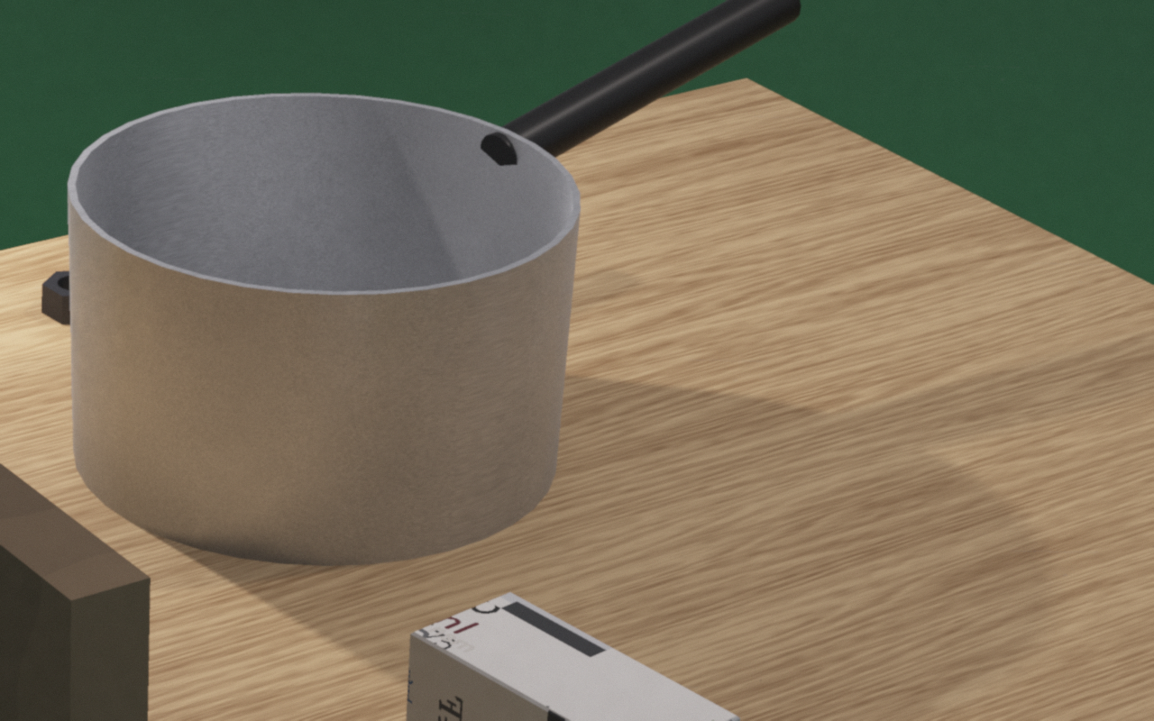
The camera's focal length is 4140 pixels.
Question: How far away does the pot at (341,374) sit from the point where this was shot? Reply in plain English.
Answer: The range from the camera to the pot at (341,374) is 1.54 m.

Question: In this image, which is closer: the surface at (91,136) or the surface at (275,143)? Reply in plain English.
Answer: When the surface at (91,136) and the surface at (275,143) are compared by distance to the camera, the closer is the surface at (275,143).

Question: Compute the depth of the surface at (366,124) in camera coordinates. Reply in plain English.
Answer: The surface at (366,124) sits 1.71 m from the camera.

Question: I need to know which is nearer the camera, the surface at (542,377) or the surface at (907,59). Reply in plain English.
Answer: Between the surface at (542,377) and the surface at (907,59), the one that comes first in depth is the surface at (542,377).

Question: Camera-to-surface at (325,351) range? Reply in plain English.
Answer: Looking through the camera, the surface at (325,351) is about 1.54 m away.

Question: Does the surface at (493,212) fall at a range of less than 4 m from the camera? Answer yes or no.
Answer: Yes

